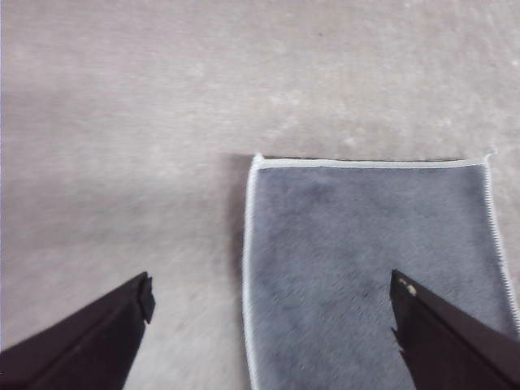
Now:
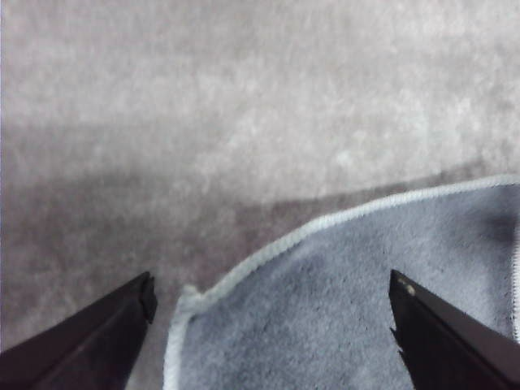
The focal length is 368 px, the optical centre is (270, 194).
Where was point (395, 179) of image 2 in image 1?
[387, 157]
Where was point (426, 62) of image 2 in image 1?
[409, 96]
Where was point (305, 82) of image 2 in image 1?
[325, 102]
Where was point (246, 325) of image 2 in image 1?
[289, 208]
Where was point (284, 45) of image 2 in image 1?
[314, 86]
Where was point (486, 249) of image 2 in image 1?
[470, 213]
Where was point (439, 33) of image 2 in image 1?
[421, 80]
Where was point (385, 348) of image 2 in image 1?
[378, 248]
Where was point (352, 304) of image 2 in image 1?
[354, 217]
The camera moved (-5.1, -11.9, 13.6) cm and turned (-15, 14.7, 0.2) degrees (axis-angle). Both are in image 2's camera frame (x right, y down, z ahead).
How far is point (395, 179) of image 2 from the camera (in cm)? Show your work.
Match in image 1: (387, 157)
Lens distortion: small
With the camera's turn undone = (387, 157) rotated by (15, -14.7, -0.2) degrees = (292, 58)
Disparity in y = 58 − 179 = -121 px
Pixels from centre = 58 − 194 = -136 px
Depth = (focal length × move down − pixels from centre × move ahead) / disparity = (368 × (-11.9) − (-136) × 13.6) / (-121) = (-4379.2 − (-1849.6)) / (-121) = -2529.6 / (-121) = 20.9 cm
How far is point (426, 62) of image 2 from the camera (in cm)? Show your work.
Match in image 1: (409, 96)
Lens distortion: small
With the camera's turn undone = (409, 96) rotated by (15, -14.7, -0.2) degrees = (317, -8)
Disparity in x = 317 − 426 = -109 px
Pixels from centre = 317 − 270 = 47 px
Depth = (focal length × move right − pixels from centre × move ahead) / disparity = (368 × (-5.1) − 47 × 13.6) / (-109) = (-1876.8 − 639.2) / (-109) = -2516 / (-109) = 23.1 cm
